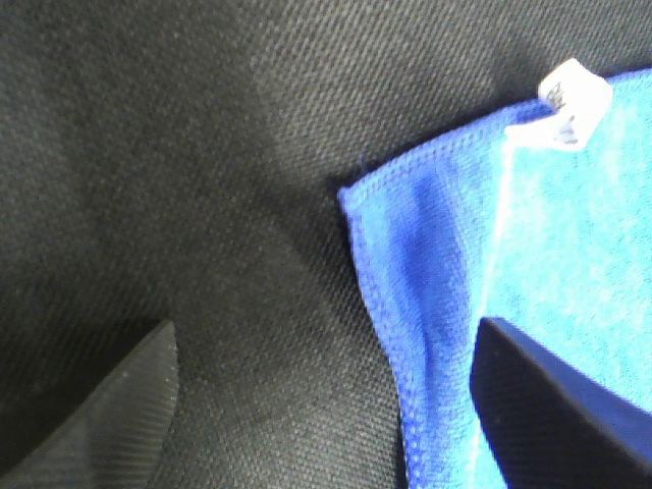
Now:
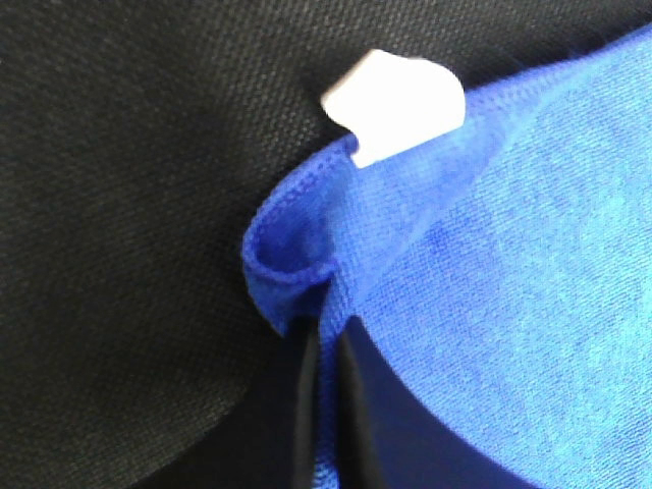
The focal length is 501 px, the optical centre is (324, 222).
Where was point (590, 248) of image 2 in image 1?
out of view
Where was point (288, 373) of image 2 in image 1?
on the gripper
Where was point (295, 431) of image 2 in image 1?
on the gripper
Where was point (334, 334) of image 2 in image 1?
on the gripper
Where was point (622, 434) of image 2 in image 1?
out of view
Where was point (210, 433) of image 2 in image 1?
on the gripper
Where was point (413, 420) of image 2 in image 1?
on the gripper
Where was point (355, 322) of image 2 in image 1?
on the gripper
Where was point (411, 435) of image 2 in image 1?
on the gripper
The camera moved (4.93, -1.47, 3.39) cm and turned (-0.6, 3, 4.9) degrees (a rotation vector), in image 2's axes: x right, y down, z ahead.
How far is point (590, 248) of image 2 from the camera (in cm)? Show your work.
Match in image 1: out of view, so can't triangulate
Depth by eye ≈ 15.0 cm
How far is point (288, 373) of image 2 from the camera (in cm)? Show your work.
Match in image 1: it moves with the camera, so can't triangulate
Depth by eye ≈ 8.9 cm
